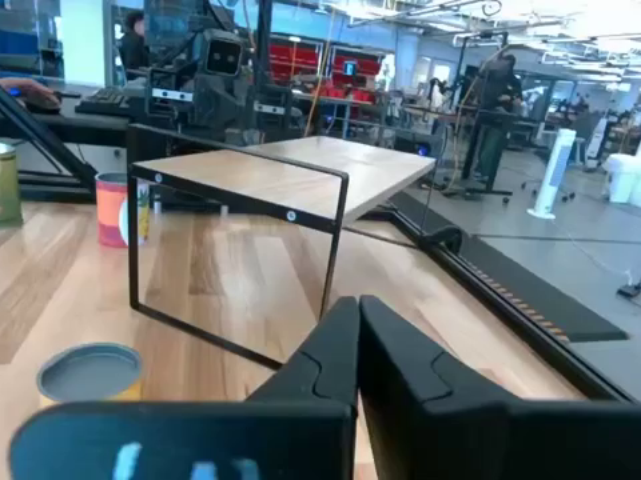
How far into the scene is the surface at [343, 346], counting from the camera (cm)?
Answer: ~7.6 centimetres
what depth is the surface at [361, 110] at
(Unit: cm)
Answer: ~377.5 centimetres
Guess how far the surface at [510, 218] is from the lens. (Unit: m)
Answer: ~3.956 metres
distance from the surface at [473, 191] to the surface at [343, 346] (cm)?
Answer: ~453.1 centimetres
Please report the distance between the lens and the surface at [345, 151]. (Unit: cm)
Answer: ~61.5 centimetres
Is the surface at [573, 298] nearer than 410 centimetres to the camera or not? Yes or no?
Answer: Yes
